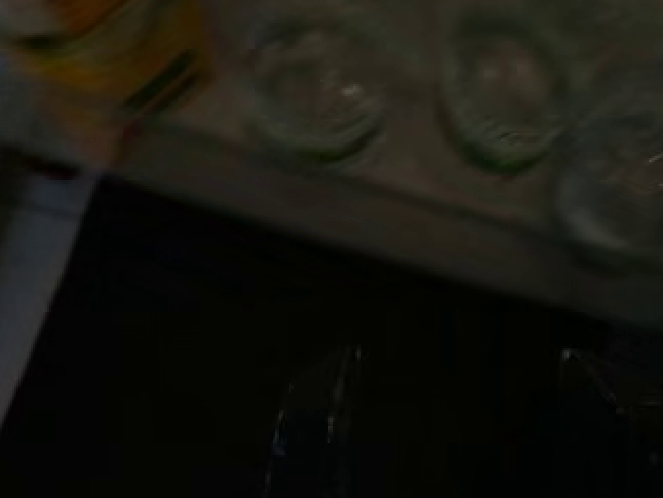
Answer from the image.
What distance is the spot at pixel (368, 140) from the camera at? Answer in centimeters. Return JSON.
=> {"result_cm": 31.0}
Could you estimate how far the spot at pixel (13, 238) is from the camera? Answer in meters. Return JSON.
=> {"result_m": 0.467}
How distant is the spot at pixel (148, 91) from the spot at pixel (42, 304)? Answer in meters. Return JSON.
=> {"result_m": 0.204}
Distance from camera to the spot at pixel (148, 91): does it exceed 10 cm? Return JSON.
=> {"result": true}
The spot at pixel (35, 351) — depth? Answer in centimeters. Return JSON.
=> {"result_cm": 46.0}
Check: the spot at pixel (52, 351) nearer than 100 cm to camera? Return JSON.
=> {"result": true}
